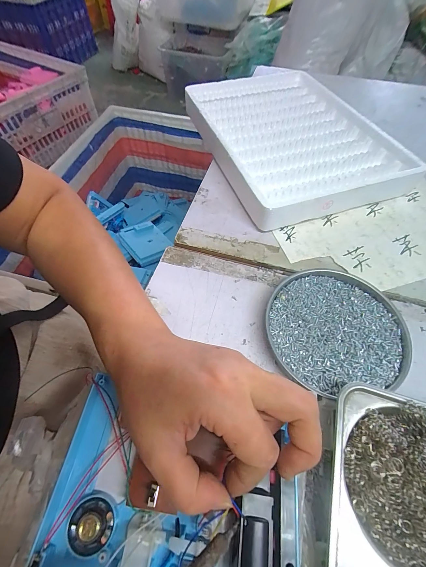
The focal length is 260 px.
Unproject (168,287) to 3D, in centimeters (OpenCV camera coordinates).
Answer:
(-5.3, 0.5, 30.5)

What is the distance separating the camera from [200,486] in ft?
0.47

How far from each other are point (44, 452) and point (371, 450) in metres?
0.25

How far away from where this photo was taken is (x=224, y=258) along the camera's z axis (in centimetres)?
32.6

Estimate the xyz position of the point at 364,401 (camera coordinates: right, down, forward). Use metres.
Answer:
(0.121, 0.094, 0.205)

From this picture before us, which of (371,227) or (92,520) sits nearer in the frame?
(92,520)

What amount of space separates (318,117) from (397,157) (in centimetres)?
14.6

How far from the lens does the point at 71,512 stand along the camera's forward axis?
17.2cm

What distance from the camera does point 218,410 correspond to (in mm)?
133

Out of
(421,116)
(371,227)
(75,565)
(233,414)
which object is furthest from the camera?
(421,116)

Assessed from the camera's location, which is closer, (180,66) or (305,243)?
(305,243)

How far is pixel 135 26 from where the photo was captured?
1.90 metres

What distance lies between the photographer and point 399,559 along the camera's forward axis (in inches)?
6.44

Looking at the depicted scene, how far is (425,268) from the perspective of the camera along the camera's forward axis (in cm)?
31.1

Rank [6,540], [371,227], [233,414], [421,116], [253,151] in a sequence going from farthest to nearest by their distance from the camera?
[421,116], [253,151], [371,227], [6,540], [233,414]

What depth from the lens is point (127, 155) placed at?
1185 mm

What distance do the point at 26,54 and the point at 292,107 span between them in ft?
5.86

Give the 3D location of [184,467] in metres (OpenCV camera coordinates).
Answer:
(-0.016, 0.103, 0.143)

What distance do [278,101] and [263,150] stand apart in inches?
6.46

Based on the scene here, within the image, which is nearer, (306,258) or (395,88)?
(306,258)

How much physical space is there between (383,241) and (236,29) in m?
1.86

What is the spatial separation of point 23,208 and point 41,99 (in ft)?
4.43

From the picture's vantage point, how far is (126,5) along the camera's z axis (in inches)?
74.46
